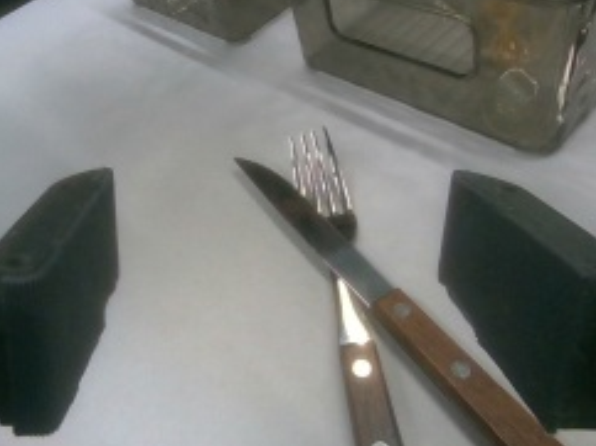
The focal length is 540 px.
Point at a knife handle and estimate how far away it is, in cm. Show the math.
Location: (513, 429)
Edges: (456, 403), (485, 373)
Size in the image = sqrt((485 - 456)**2 + (403 - 373)**2) = 42 px
Physical size ~ 1.3 cm
Distance from the camera = focal length * physical size / size in the image = 540 * 1.3 / 42 = 16.7 cm
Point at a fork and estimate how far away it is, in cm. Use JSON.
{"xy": [321, 183], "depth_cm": 25.7}
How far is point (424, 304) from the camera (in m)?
0.201
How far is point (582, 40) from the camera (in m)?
0.196
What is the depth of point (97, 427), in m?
0.201
